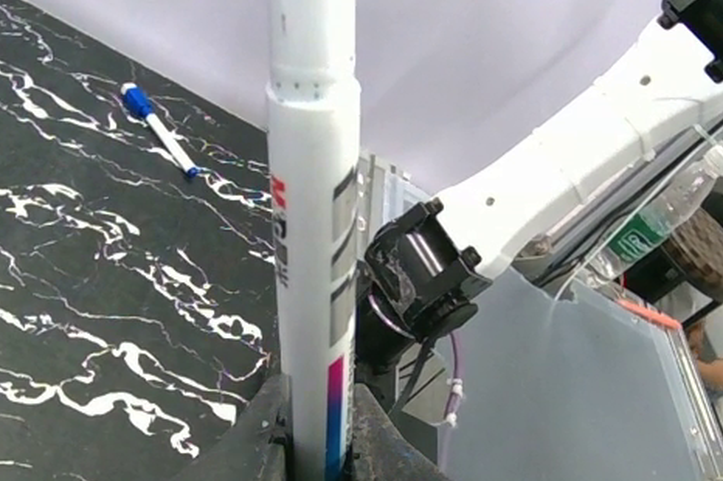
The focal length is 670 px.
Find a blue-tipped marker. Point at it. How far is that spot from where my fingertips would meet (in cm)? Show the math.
Where the fingertips would meet: at (318, 390), depth ≈ 14.9 cm
Blue-tipped marker: at (137, 103), depth ≈ 60.8 cm
Forward = object depth - fingertip depth = 60.8 - 14.9 = 45.9 cm
Right of the fingertips ≈ -17.2 cm
Down from the fingertips ≈ -20.6 cm
Straight-line distance = √(forward² + right² + down²) = √(45.9² + (-17.2)² + (-20.6)²) = 53.2 cm
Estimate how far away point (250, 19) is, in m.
0.678
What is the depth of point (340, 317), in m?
0.093
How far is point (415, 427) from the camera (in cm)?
56.3
